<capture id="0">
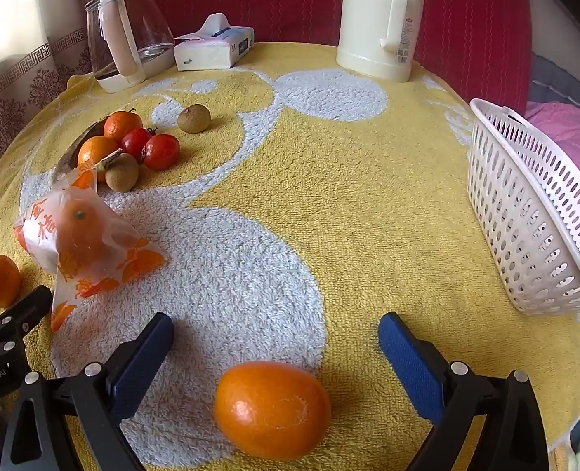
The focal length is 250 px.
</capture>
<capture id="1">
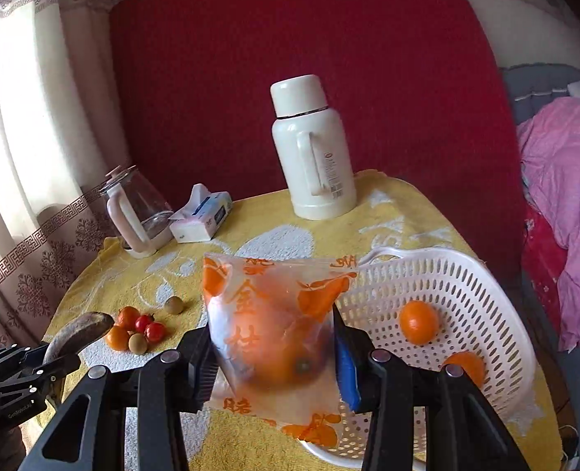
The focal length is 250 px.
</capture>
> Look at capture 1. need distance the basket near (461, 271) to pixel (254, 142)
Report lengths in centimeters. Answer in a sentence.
distance from the basket near (461, 271) to pixel (254, 142) is roughly 88.6 cm
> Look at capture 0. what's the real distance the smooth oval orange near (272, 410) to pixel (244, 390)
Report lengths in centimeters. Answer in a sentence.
The direct distance between the smooth oval orange near (272, 410) and pixel (244, 390) works out to 1.1 cm.
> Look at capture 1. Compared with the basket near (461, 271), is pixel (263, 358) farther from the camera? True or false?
false
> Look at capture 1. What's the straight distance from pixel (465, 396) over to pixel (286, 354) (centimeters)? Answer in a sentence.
Pixel (286, 354) lies at a distance from pixel (465, 396) of about 6.7 cm.
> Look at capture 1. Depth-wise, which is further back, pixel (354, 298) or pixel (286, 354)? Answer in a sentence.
Looking at pixel (354, 298) and pixel (286, 354), the one further back is pixel (354, 298).
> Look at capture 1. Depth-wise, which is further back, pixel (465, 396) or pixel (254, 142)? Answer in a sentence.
Between pixel (465, 396) and pixel (254, 142), the greater distance from the camera belongs to pixel (254, 142).
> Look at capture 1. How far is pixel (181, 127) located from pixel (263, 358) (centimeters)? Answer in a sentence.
Taking depth into account, pixel (181, 127) and pixel (263, 358) are 109.6 cm apart.
